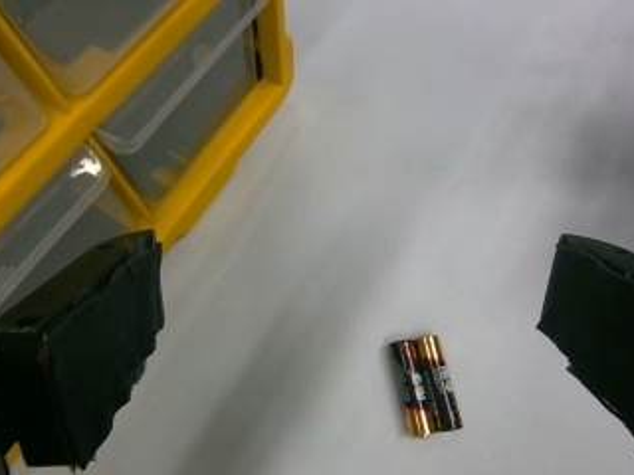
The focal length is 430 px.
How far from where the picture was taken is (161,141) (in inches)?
8.45

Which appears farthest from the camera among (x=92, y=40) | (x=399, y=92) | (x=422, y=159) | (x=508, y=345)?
(x=399, y=92)

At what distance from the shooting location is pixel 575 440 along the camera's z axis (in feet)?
0.756

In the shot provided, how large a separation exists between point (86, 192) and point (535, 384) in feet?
0.811

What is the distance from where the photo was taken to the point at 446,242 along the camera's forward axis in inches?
10.65

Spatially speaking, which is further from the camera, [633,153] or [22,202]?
[633,153]

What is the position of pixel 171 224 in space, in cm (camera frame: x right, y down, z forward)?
(-8.2, -0.7, 24.1)

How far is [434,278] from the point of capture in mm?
261

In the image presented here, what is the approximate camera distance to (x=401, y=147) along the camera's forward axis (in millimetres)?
295

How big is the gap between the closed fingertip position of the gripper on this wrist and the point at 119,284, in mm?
58

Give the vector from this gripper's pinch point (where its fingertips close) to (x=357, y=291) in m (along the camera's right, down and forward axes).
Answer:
(0.015, 0.026, 0.143)

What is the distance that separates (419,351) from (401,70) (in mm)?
207

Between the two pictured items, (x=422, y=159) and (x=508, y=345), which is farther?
(x=422, y=159)

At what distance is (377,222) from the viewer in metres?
0.273

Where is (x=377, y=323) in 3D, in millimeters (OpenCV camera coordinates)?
(35, 50, 249)

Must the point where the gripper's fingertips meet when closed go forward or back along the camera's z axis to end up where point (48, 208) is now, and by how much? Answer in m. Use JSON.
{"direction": "forward", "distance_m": 0.046}

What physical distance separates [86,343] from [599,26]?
16.82 inches

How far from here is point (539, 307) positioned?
0.843 feet

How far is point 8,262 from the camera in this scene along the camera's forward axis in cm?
15.2

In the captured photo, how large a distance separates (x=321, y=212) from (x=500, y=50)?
199 millimetres

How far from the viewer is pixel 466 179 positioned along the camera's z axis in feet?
0.946

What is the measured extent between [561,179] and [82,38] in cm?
28.8

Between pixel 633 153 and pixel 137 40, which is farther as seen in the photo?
pixel 633 153

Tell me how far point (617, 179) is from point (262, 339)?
26.0cm

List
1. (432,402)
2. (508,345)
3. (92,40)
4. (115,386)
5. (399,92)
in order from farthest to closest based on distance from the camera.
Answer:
1. (399,92)
2. (508,345)
3. (432,402)
4. (92,40)
5. (115,386)

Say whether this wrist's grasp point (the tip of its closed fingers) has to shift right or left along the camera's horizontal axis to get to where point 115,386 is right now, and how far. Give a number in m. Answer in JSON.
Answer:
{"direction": "left", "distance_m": 0.044}

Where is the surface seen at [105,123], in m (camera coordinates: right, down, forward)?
(-0.083, -0.045, 0.167)
